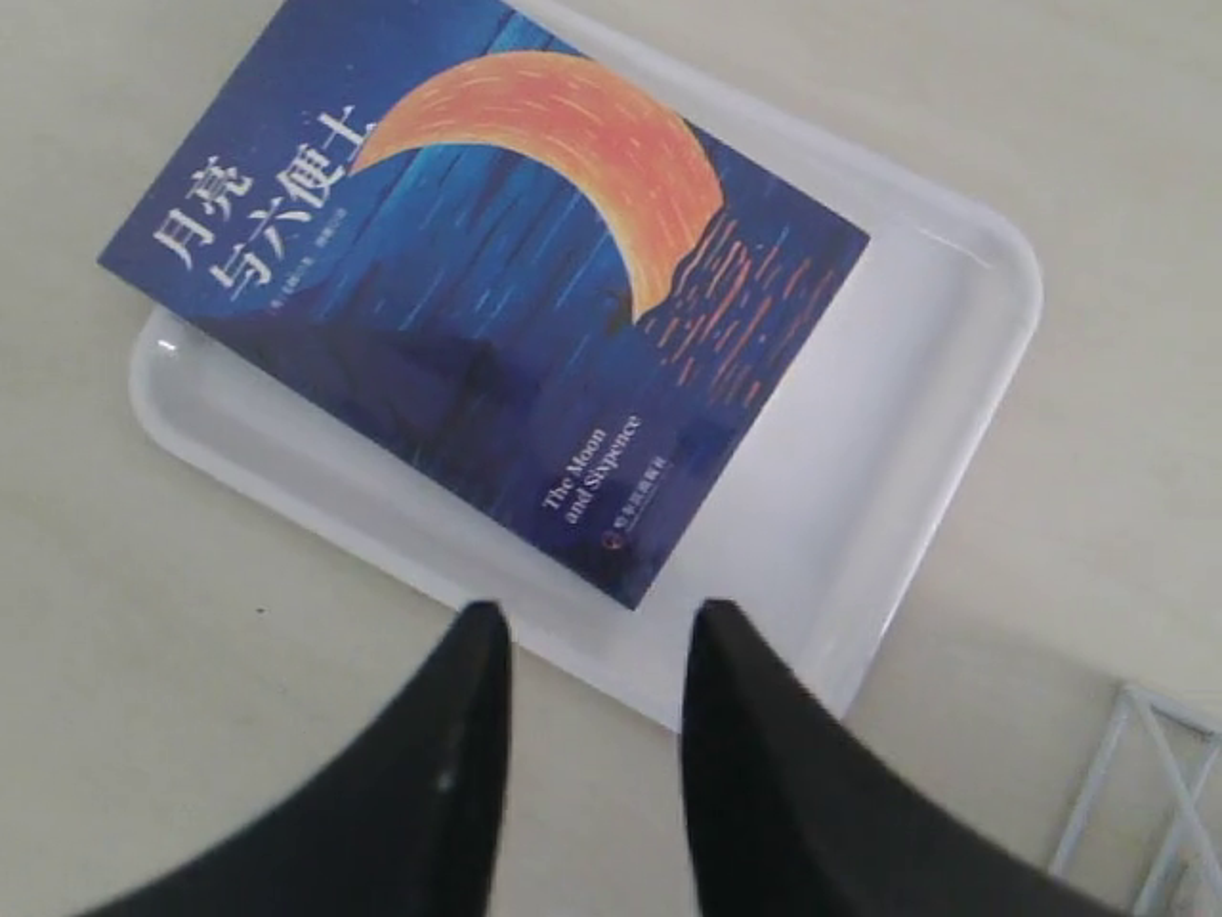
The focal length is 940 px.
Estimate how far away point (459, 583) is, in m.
0.306
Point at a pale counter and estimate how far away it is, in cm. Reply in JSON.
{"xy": [172, 726], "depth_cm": 30.5}
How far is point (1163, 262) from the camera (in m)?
0.317
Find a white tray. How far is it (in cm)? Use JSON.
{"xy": [915, 384], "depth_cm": 31.3}
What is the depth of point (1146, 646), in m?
0.301
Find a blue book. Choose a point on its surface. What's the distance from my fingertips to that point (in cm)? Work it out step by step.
Where the fingertips would meet: at (603, 669), depth ≈ 12.0 cm
Blue book: at (478, 287), depth ≈ 30.0 cm
Ahead = object depth − fingertip depth = 30.0 − 12.0 = 18.0 cm
Right of the fingertips ≈ -4.1 cm
Down from the fingertips ≈ -7.4 cm
Straight-line distance = √(ahead² + right² + down²) = √(18.0² + (-4.1)² + (-7.4)²) = 19.9 cm
